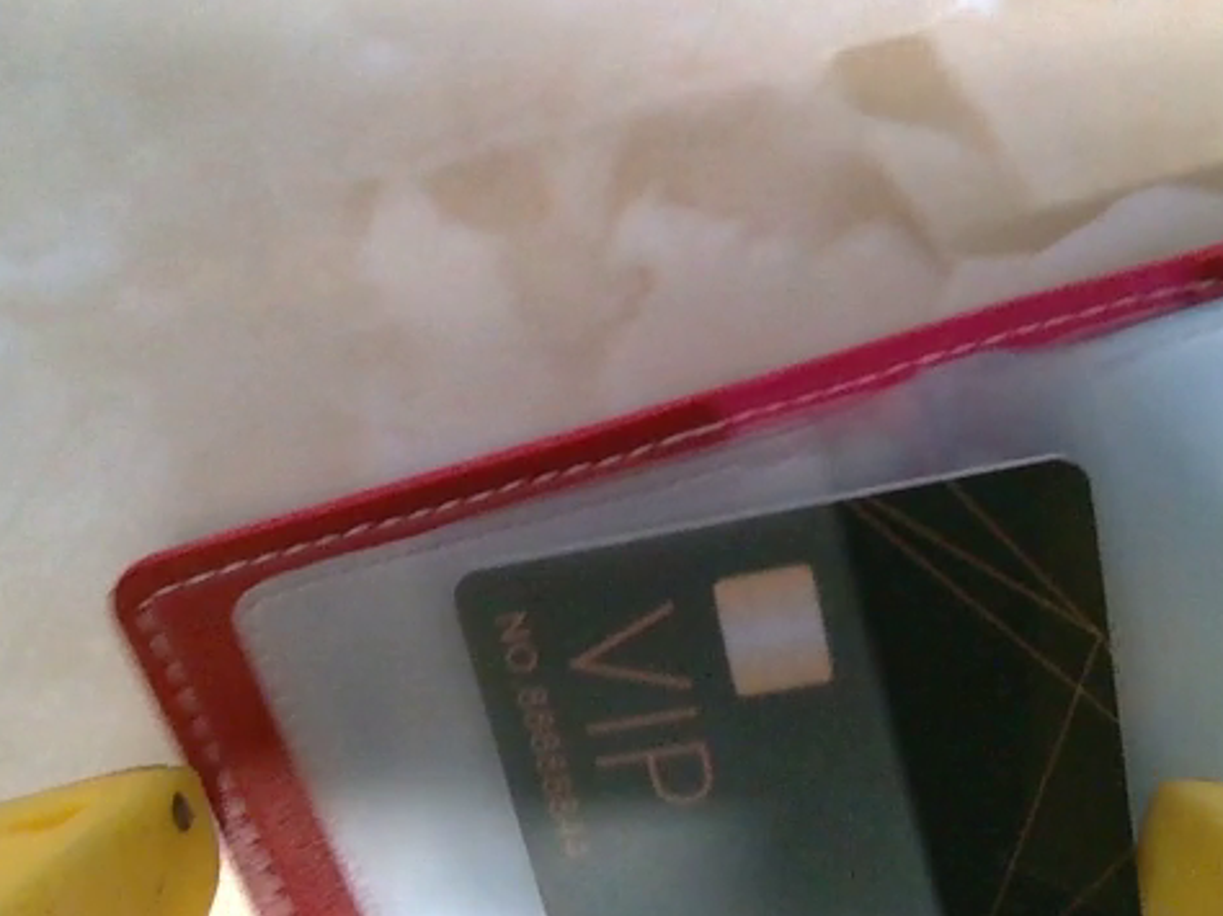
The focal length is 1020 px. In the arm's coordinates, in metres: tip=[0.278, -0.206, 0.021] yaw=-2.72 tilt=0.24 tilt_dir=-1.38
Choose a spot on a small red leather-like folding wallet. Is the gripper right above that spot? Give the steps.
Small red leather-like folding wallet: pixel (739, 723)
Spot straight below the gripper: (675, 825)
Error right in the image ~ 0.005 m
Error up in the image ~ 0.011 m
Image right, in the arm's axes = (cos(yaw), sin(yaw)) = (cos(-2.72), sin(-2.72)) = (-0.912, -0.409)
Image up, in the arm's axes = (-sin(yaw), cos(yaw)) = (0.409, -0.912)
Move = error right * image right + error up * image up = 0.005 * (-0.912, -0.409) + 0.011 * (0.409, -0.912) = (0.000, -0.012) m
Goal = tip + move = (0.278, -0.206) + (0.000, -0.012) = (0.278, -0.218) m
Length of the move = sqrt(0.000**2 + (-0.012)**2) = 0.012 m
Lined up (within 0.02 m)? 0.012 < 0.02, so yes
